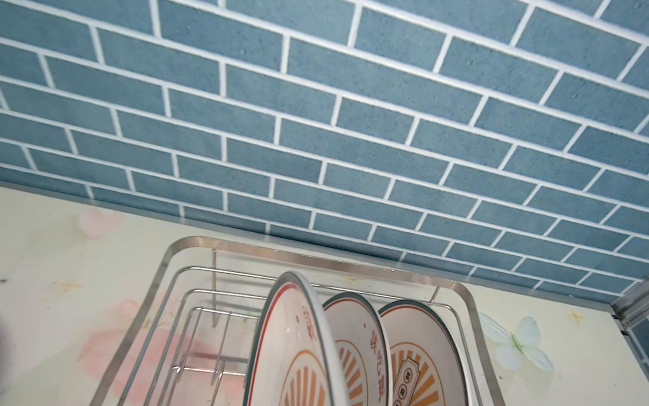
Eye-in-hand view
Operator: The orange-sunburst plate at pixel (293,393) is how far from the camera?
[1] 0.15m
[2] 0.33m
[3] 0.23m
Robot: 1
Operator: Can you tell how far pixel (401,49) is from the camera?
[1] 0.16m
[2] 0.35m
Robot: 2
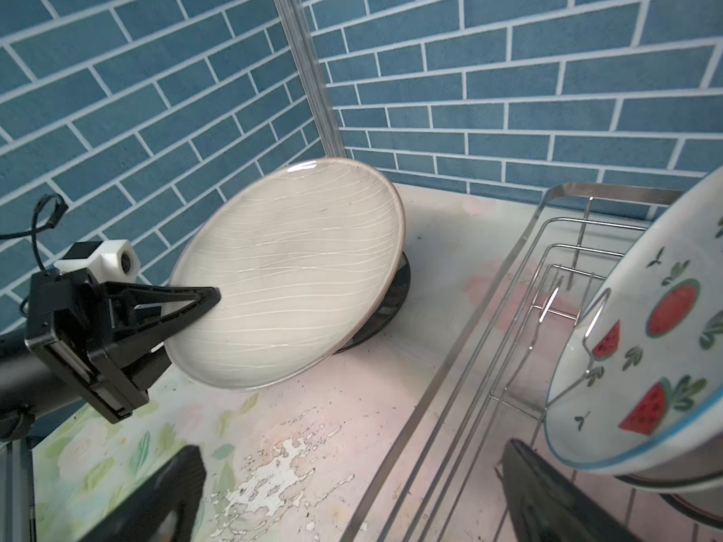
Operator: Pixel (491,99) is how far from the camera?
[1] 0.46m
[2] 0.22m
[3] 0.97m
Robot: 1
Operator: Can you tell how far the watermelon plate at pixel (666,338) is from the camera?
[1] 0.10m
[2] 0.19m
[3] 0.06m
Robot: 2
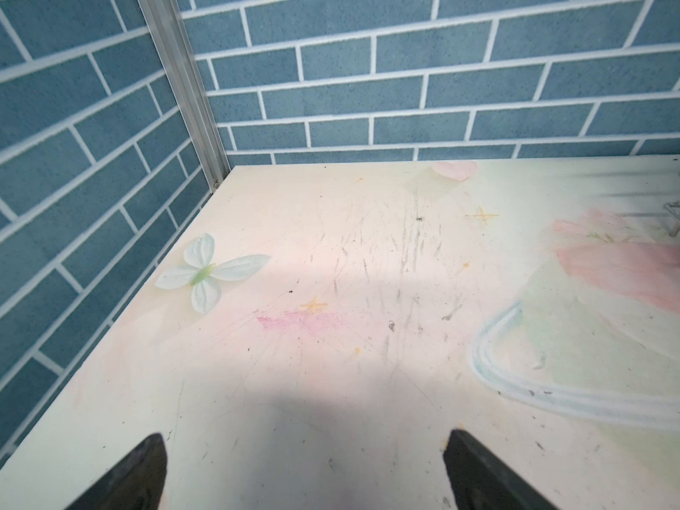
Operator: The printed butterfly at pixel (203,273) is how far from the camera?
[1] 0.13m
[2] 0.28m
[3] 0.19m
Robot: 2
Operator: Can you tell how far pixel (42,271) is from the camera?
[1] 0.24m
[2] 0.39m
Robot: 1
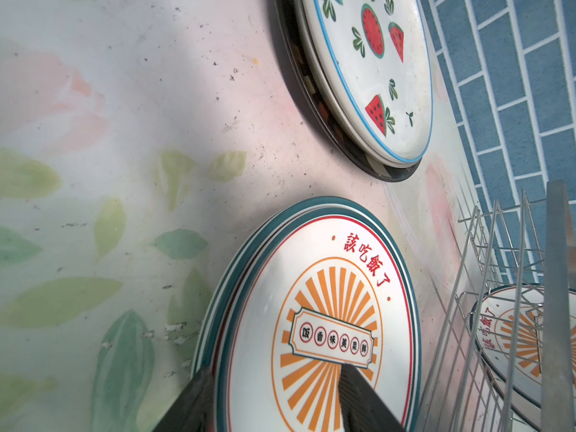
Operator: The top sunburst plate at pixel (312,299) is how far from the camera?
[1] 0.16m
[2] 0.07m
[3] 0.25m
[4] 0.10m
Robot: 1
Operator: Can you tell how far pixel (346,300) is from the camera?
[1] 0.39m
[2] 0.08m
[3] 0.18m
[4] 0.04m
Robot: 3
